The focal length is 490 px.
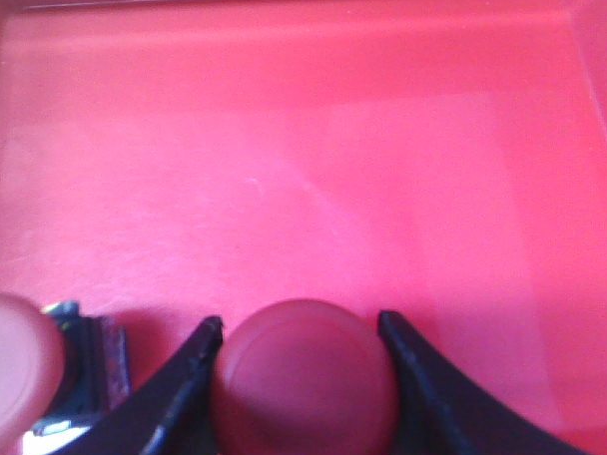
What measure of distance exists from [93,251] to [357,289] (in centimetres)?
11.3

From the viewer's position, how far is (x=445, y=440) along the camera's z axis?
0.071m

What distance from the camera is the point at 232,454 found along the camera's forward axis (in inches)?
3.54

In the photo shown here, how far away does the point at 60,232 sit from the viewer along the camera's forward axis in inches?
8.24

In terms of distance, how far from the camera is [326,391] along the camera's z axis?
0.306 feet

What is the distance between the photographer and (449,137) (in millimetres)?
231

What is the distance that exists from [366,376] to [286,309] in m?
0.020

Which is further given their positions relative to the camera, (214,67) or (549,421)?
(214,67)

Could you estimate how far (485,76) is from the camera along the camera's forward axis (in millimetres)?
241

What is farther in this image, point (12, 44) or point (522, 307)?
point (12, 44)

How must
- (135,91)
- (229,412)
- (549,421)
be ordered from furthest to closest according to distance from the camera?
(135,91), (549,421), (229,412)

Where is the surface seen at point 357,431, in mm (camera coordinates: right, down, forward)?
(10, 37, 91)

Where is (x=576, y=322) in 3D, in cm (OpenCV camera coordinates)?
(11.3, 4.0, 20.8)

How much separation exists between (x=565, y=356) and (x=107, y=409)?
0.177m

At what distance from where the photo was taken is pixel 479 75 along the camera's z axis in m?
0.241

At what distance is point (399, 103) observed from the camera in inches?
9.25

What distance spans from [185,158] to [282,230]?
5.6 cm

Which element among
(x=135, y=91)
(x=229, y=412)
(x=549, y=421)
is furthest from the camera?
(x=135, y=91)

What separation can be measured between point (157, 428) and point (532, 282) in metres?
0.184

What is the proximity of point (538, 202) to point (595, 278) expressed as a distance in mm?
40

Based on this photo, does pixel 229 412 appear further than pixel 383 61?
No

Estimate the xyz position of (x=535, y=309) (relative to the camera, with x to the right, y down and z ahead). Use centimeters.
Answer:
(9.7, 3.4, 20.9)

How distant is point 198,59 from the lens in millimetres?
237
